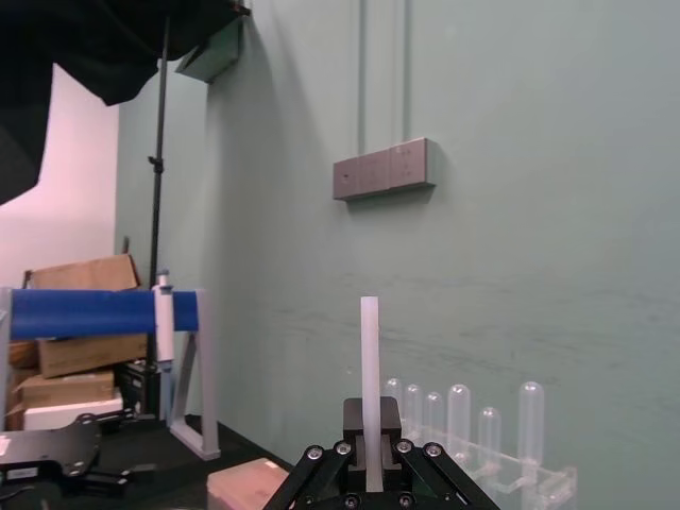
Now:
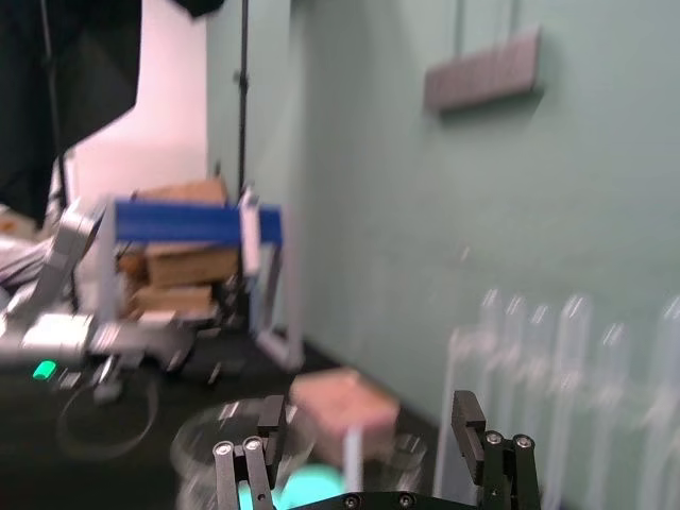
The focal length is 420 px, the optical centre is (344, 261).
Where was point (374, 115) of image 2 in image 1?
[288, 200]
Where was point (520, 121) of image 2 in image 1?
[416, 212]
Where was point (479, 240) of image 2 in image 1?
[388, 317]
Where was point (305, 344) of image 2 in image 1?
[220, 432]
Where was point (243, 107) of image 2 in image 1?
[158, 190]
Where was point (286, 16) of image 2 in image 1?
[202, 105]
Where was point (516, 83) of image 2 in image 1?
[411, 180]
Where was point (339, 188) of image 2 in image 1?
[255, 268]
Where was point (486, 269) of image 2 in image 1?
[396, 344]
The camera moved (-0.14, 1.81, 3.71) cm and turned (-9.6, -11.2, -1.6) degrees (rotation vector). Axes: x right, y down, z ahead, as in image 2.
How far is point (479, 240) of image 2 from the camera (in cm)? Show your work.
In image 1: (388, 317)
Lens distortion: small
With the camera's turn undone = (388, 317) rotated by (9.6, 11.2, 1.6) degrees = (473, 249)
Shift in y = 249 - 240 = 9 px, too small to triangulate
Depth by eye ≈ 80.3 cm
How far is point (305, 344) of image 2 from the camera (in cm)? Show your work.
In image 1: (220, 432)
Lens distortion: small
With the camera's turn undone = (220, 432) rotated by (9.6, 11.2, 1.6) degrees = (306, 348)
Shift in y = 348 - 344 = 4 px, too small to triangulate
Depth by eye ≈ 80.9 cm
